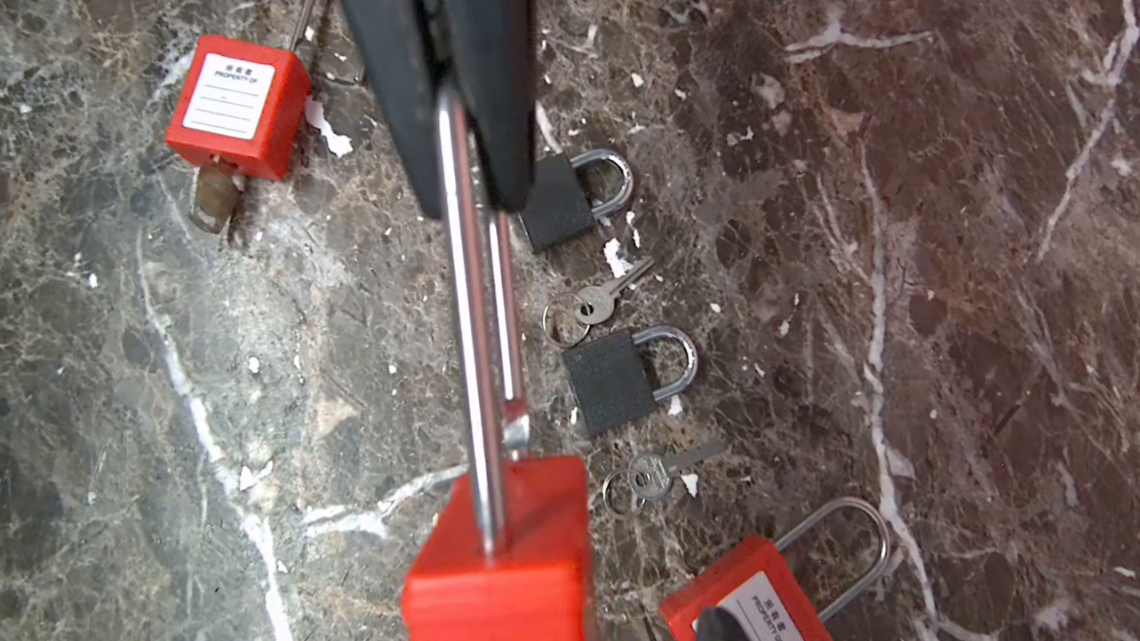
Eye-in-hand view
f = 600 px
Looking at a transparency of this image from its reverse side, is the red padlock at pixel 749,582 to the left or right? left
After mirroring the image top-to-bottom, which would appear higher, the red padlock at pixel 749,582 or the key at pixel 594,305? the red padlock
